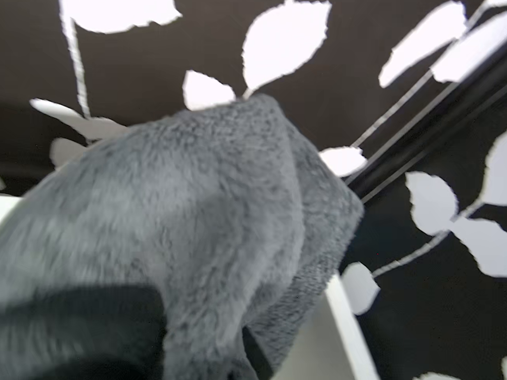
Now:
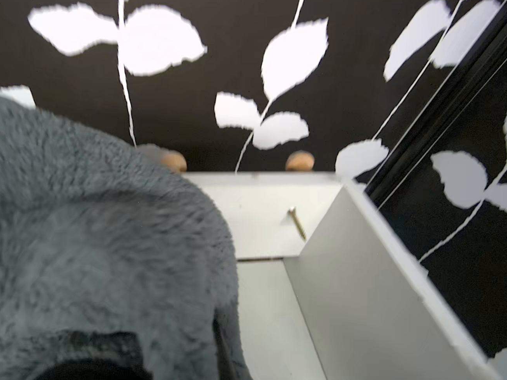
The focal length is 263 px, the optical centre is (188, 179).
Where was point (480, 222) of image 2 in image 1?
[439, 251]
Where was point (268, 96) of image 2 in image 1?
[248, 82]
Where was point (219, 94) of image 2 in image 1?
[190, 73]
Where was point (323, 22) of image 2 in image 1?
[324, 6]
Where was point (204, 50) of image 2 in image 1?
[177, 15]
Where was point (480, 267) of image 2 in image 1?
[428, 293]
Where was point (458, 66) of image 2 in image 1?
[460, 83]
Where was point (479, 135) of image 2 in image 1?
[460, 162]
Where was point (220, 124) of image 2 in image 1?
[190, 107]
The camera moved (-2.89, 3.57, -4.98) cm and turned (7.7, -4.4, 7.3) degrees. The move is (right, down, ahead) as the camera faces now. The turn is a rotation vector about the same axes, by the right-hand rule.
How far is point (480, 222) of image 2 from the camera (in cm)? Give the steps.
Same point in image 1: (439, 251)
Lens distortion: small, but non-square pixels can throw off triangulation
Estimated depth ≈ 37.5 cm
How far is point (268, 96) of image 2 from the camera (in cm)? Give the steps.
Same point in image 1: (248, 82)
Lens distortion: small, but non-square pixels can throw off triangulation
Estimated depth ≈ 37.9 cm
